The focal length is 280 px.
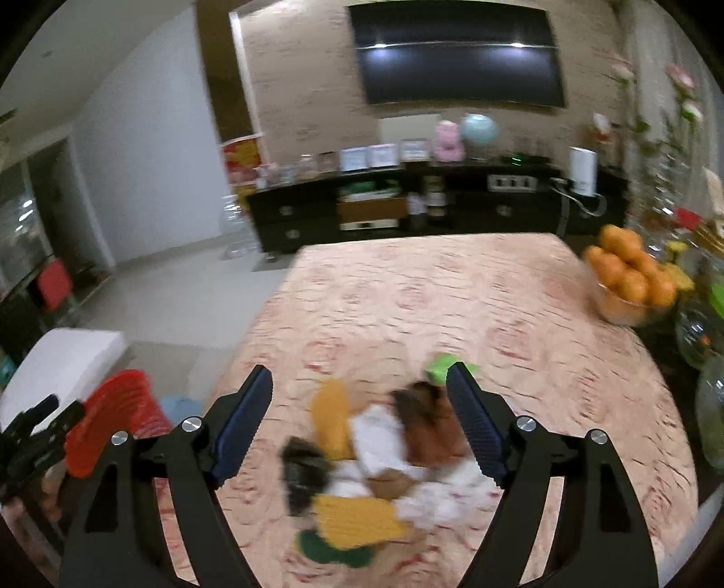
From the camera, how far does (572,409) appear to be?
228 mm

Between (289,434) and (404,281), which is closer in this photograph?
(289,434)

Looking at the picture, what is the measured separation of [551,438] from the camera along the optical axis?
2.42 inches

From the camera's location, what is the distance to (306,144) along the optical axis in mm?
1591

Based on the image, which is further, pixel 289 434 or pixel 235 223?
pixel 235 223

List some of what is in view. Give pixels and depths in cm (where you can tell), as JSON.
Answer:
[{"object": "basket", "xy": [112, 429]}, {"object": "floral tablecloth", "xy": [430, 298], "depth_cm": 44.2}, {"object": "dark TV cabinet", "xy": [430, 207], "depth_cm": 147.1}]

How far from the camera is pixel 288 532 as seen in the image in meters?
0.18

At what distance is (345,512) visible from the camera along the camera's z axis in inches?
6.14

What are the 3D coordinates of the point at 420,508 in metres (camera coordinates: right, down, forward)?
(0.046, 0.159, 0.165)

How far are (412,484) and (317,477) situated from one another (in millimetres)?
88

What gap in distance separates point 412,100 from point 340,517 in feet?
5.50

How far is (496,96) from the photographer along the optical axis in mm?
1125

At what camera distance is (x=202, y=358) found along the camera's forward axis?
102.3cm

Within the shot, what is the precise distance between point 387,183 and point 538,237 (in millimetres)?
967

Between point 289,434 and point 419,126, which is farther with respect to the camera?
point 419,126

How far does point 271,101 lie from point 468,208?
140.7 cm

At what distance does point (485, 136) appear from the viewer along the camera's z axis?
110.4 centimetres

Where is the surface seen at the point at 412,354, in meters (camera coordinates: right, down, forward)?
(0.069, 0.073, 0.353)
